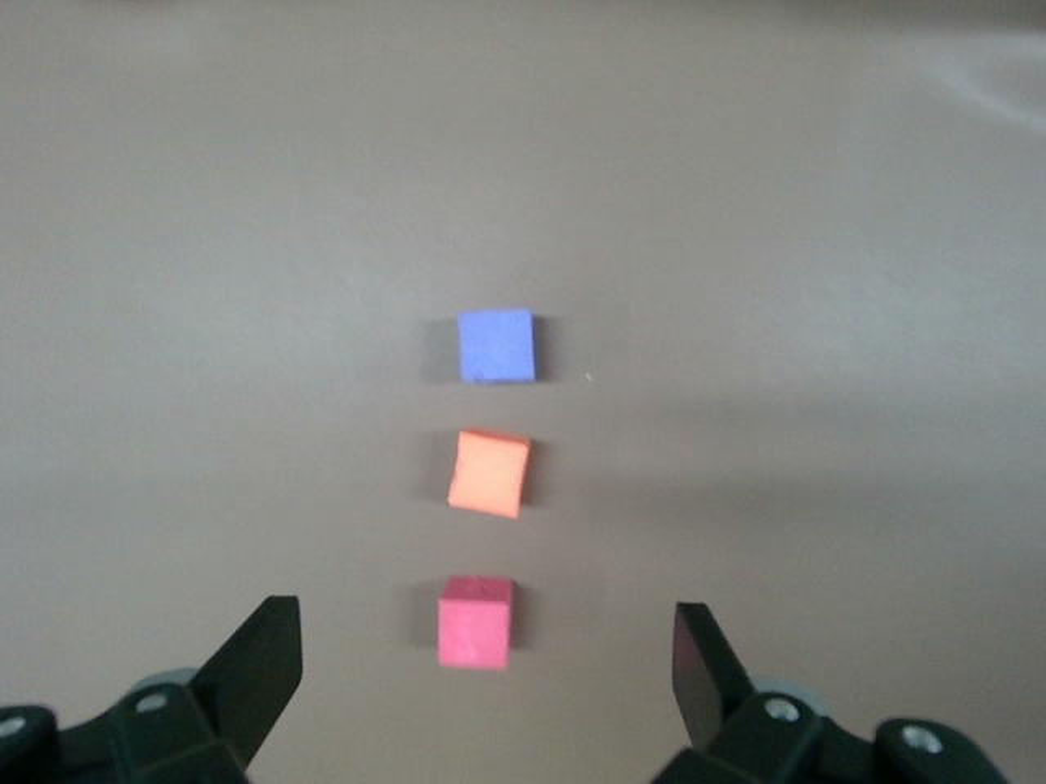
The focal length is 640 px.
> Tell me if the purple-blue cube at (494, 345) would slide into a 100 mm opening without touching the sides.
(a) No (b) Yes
b
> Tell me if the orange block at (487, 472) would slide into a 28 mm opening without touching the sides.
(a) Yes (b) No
b
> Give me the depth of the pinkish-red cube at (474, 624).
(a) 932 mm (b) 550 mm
b
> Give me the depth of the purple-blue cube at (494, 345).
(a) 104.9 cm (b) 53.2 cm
b
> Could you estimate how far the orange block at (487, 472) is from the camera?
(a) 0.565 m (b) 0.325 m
a
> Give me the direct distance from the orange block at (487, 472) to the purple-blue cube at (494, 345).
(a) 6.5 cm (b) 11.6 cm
b
